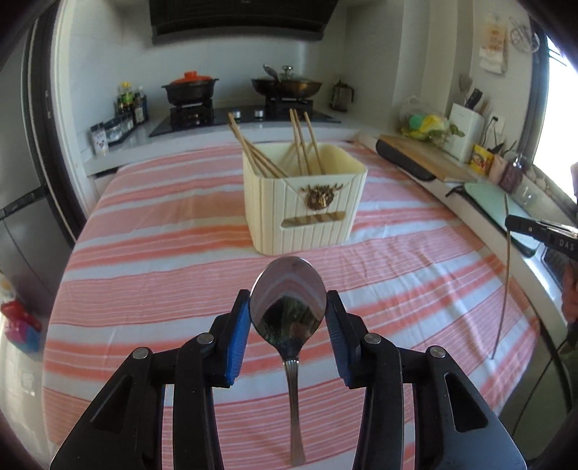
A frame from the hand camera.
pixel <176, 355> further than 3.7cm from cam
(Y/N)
Y
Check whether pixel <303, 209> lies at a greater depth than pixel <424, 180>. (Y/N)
N
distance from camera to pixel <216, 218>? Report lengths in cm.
37.4cm
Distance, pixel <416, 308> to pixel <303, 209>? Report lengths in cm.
21.0cm
